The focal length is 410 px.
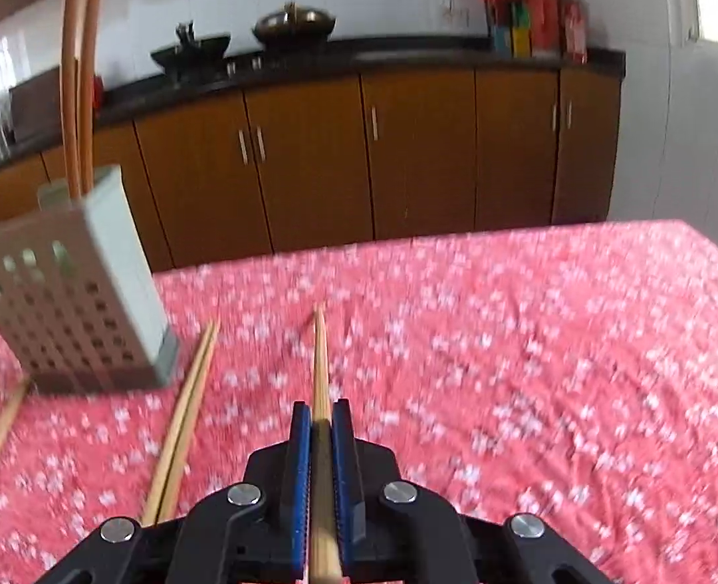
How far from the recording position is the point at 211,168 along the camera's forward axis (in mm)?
1262

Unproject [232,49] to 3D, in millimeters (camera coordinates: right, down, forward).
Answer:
(-525, -1068, 1508)

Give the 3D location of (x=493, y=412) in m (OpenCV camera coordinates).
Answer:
(0.080, 0.070, 0.226)

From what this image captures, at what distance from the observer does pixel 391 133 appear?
1326 mm

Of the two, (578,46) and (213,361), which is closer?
(213,361)

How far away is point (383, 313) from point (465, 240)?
0.483ft

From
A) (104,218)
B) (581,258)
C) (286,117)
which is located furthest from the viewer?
(286,117)

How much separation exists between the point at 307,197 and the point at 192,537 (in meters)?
1.40

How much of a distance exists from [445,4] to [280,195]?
4.102 ft

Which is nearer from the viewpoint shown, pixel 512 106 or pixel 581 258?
pixel 581 258

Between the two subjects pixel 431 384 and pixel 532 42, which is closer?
pixel 431 384

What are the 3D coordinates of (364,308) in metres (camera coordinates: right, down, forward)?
(0.004, 0.013, 0.320)

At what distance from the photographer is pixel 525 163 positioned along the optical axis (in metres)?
1.48

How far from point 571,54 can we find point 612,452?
5.806 feet

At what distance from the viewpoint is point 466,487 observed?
18.5cm

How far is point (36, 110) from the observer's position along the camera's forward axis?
1324 mm

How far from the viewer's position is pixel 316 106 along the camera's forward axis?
1.23 meters

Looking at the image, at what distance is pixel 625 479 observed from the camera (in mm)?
172

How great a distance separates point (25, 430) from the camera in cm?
21.4

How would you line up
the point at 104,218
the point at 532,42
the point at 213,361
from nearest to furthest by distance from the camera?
the point at 104,218 → the point at 213,361 → the point at 532,42

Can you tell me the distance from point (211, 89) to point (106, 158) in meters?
0.43

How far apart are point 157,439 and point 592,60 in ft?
6.34

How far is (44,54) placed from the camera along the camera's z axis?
125.3 centimetres
